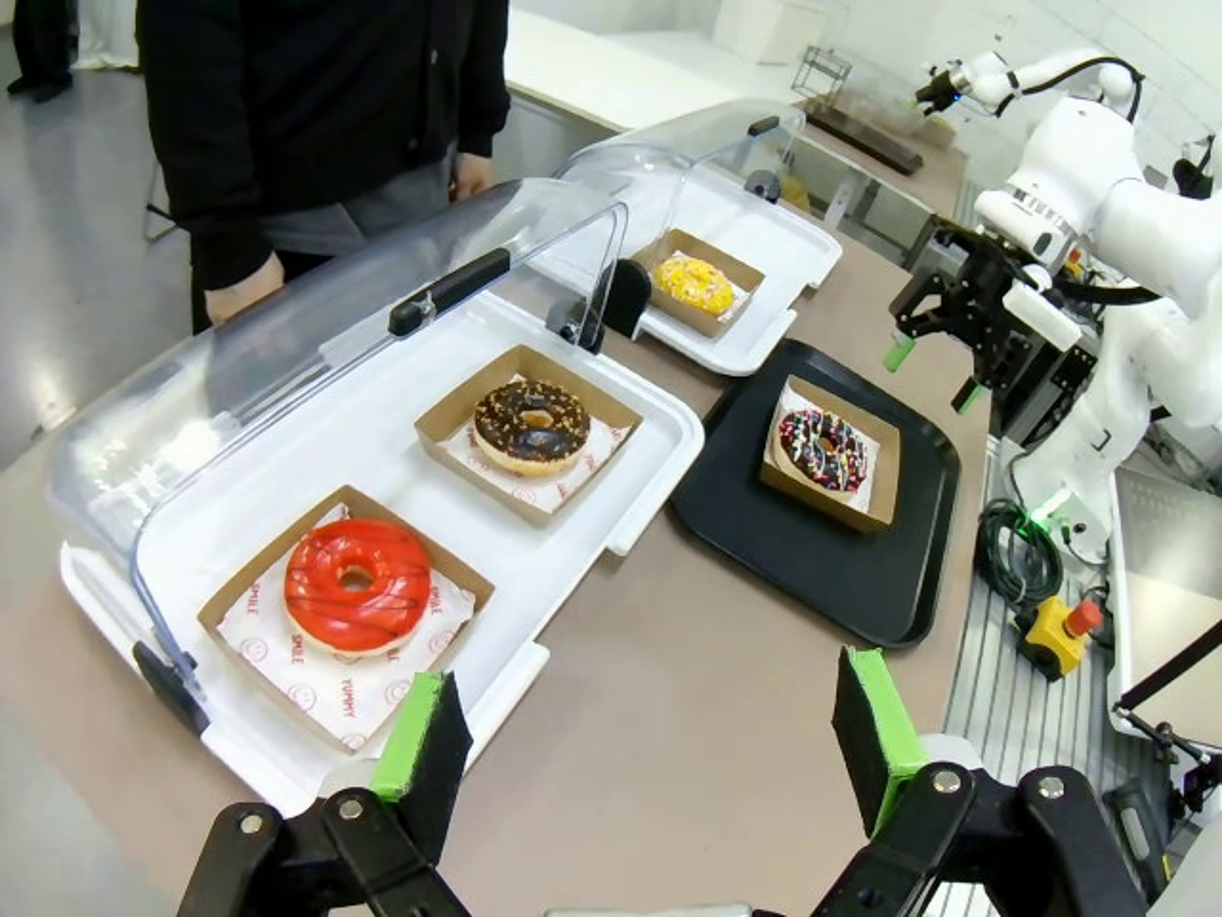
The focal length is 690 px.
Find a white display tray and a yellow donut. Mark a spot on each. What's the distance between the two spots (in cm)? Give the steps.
White display tray: pixel (350, 434), depth ≈ 52.3 cm
Yellow donut: pixel (694, 281), depth ≈ 75.2 cm
Difference in the image plane ≈ 35.1 cm
Depth difference = 75.2 − 52.3 = 22.9 cm
Total distance = √(difference in the image plane² + depth difference²) = √(35.1² + 22.9²) = 41.9 cm
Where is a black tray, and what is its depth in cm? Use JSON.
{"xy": [875, 581], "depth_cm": 57.8}
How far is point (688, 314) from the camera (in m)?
0.735
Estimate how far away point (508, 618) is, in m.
0.457
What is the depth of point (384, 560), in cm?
42.4
